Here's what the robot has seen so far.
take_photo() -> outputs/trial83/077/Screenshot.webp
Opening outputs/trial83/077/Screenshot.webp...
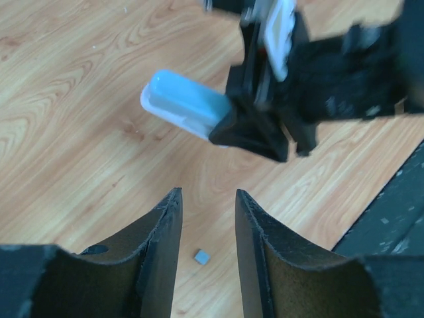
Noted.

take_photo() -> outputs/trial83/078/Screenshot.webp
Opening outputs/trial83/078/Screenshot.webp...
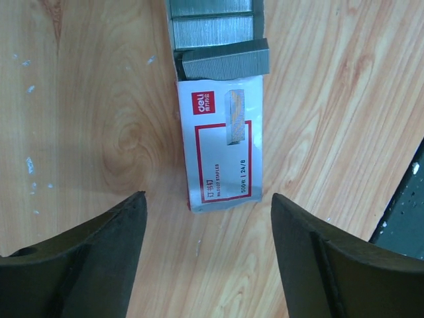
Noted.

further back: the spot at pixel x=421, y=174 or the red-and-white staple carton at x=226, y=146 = spot at pixel x=421, y=174
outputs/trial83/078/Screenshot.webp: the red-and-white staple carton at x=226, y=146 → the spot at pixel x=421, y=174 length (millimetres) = 131
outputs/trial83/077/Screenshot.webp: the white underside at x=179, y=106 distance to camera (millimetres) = 250
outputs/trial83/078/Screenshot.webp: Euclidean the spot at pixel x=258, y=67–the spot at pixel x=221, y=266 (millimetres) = 127
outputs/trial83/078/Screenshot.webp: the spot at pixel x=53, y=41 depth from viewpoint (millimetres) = 119
